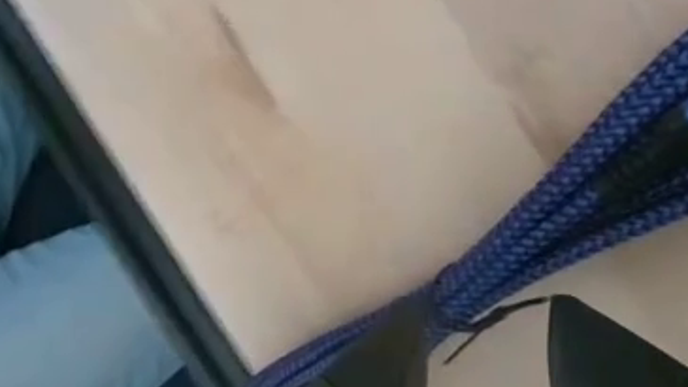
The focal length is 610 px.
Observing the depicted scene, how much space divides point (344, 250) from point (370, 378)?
0.075m

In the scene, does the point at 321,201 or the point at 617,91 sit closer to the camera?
the point at 617,91

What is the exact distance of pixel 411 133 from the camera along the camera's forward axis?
13.1 centimetres

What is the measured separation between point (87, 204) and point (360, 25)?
0.335 ft

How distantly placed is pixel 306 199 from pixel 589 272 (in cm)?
6.7

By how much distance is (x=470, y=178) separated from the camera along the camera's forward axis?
126 millimetres

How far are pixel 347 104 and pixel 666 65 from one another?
67 millimetres

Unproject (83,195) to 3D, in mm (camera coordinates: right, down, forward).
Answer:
(-73, 1, 187)

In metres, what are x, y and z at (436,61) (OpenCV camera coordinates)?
(0.019, -0.027, 0.125)

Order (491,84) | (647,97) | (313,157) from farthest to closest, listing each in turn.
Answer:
(313,157) > (491,84) > (647,97)

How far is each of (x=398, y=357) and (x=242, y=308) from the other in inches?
3.77

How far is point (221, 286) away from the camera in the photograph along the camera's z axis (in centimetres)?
16.9

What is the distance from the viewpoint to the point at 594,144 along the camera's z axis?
0.334ft

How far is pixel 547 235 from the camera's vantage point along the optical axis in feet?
0.354

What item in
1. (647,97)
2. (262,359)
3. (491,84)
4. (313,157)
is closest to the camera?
(647,97)

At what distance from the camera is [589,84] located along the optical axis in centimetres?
11.0

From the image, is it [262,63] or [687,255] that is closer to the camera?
[687,255]

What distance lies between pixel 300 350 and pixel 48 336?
38.5cm

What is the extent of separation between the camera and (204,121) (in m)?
0.159

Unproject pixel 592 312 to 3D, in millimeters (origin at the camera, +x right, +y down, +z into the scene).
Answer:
(39, 19, 91)

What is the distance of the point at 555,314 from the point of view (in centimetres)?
9.7

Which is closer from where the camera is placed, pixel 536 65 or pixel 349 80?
pixel 536 65

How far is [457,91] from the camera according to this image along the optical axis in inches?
4.86
